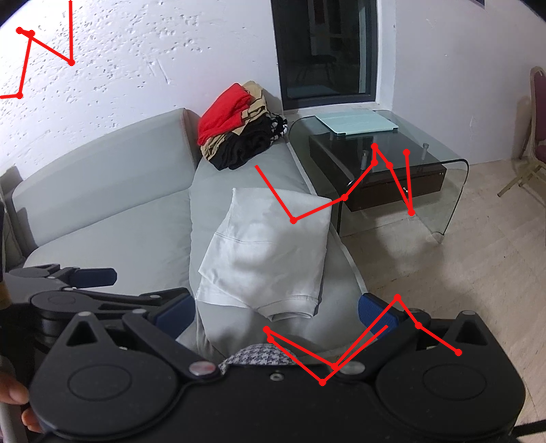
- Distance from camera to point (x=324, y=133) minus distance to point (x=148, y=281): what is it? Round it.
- 10 in
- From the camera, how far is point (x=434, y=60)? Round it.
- 24 in
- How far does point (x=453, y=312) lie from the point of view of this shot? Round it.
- 23 in
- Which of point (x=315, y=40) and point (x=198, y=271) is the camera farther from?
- point (x=315, y=40)
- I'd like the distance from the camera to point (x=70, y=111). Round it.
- 23 in
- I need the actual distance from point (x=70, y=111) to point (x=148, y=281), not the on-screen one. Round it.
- 27 in
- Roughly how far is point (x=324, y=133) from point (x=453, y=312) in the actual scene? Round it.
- 26 in
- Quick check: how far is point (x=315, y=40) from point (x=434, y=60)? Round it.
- 17 in
